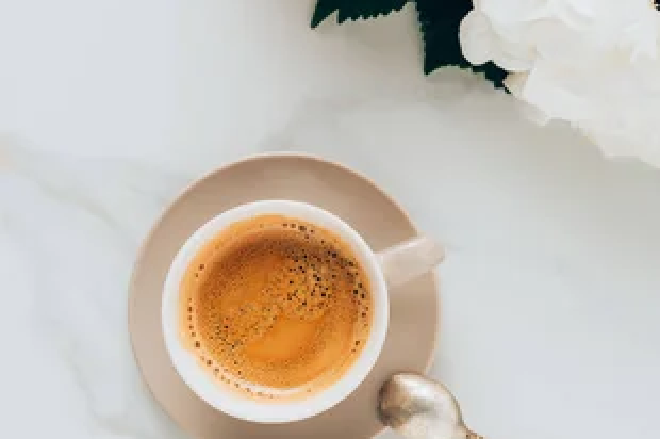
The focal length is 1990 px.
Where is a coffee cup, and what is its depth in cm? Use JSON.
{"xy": [279, 293], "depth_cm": 79.4}
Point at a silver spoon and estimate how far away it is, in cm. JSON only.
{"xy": [448, 425], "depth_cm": 79.1}
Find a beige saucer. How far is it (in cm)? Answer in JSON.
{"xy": [284, 188], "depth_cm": 79.4}
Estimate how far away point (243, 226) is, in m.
0.774
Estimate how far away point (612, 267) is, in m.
0.826
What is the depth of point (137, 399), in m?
0.812
